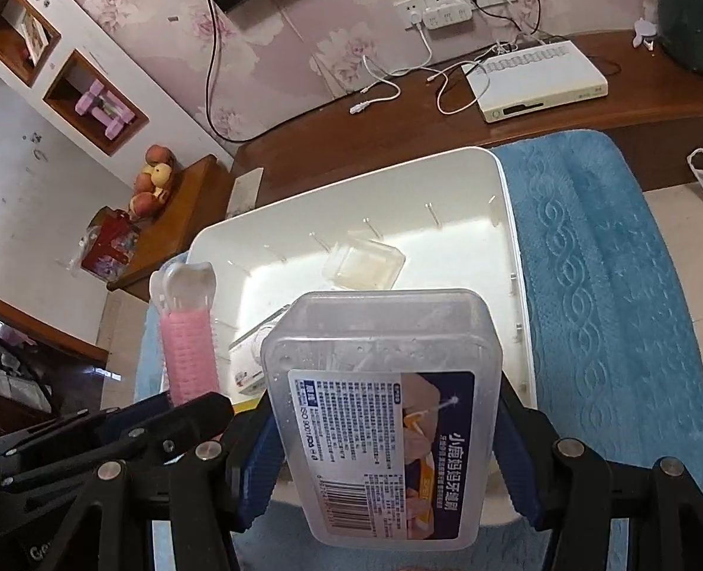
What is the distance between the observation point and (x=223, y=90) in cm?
96.6

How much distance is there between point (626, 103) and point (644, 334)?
2.118 feet

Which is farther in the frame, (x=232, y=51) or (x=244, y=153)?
(x=244, y=153)

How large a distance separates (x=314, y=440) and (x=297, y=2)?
100.9 cm

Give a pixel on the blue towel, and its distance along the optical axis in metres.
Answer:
(611,279), 0.234 metres

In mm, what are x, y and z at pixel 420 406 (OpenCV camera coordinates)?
(16, 30, 86)

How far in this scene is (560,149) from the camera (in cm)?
30.3

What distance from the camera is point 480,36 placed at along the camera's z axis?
0.789 m

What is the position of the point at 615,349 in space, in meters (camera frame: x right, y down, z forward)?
(0.191, 0.048, 0.214)

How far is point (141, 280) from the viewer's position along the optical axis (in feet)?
3.287

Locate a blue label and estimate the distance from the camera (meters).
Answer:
[386,415], 0.088 meters

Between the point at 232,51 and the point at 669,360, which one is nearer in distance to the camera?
the point at 669,360

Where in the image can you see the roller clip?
[191,350]

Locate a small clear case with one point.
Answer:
[365, 261]

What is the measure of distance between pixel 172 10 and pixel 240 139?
0.527 meters

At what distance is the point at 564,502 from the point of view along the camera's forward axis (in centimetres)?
5.7

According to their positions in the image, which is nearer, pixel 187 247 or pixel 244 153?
pixel 187 247

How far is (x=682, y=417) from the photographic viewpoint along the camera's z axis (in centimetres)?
16.1

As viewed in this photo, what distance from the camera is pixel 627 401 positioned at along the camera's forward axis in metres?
0.194

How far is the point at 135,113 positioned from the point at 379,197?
1.055 m

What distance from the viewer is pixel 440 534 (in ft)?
0.335
